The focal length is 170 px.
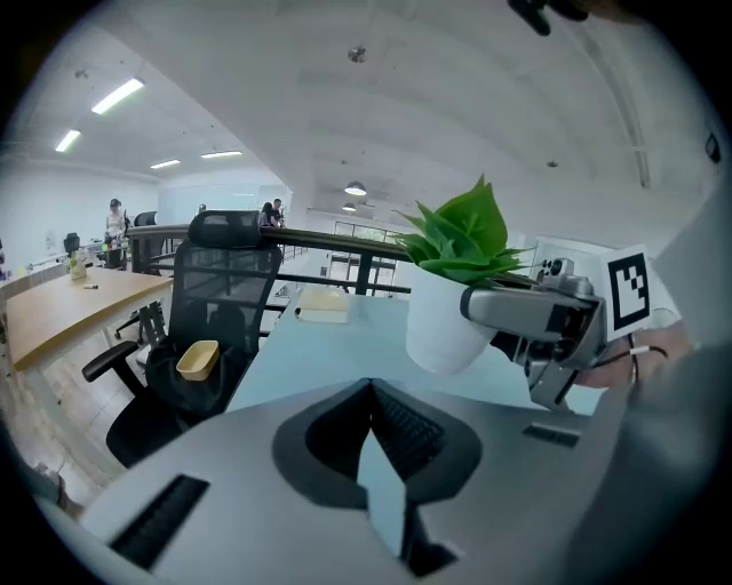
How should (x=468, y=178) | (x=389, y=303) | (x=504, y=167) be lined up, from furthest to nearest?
1. (x=468, y=178)
2. (x=504, y=167)
3. (x=389, y=303)

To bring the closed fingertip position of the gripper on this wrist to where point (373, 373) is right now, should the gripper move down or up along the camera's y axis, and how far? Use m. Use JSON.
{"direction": "down", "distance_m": 0.107}

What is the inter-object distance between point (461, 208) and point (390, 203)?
6.791m

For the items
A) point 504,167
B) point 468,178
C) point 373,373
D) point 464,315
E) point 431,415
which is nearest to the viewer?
point 431,415

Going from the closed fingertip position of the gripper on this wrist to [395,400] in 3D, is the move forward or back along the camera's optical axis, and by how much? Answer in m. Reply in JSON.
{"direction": "back", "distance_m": 0.030}

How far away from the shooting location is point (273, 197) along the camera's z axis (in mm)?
4115

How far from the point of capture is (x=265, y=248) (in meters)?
0.616

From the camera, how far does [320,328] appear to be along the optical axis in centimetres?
44.8

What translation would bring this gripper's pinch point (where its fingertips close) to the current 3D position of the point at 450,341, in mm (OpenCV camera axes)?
(66, -11, 29)

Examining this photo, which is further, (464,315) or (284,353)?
(284,353)

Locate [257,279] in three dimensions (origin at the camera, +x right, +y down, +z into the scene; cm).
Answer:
(-41.4, -5.3, 59.8)

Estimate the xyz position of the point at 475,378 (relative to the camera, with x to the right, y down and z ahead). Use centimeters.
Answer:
(25.3, 19.9, 33.4)

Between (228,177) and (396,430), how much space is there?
613.1 cm

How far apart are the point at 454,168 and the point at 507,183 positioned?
143.4 centimetres

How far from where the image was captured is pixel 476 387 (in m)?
0.304

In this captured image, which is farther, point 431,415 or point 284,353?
point 284,353

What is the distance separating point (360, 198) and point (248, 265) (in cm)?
621.4

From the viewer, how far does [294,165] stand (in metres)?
3.197

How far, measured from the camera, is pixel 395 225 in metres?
6.883

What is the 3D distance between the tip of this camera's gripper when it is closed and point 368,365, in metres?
0.255

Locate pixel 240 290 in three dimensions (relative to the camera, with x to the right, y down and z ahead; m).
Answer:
(-0.476, -0.009, 0.573)

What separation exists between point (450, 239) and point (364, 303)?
0.565 metres

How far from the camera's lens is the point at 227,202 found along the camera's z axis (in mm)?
3675

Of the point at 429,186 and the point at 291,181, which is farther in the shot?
the point at 429,186

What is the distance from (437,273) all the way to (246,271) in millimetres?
694

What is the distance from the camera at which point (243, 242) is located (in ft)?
1.875

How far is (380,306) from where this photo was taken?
68.2 centimetres
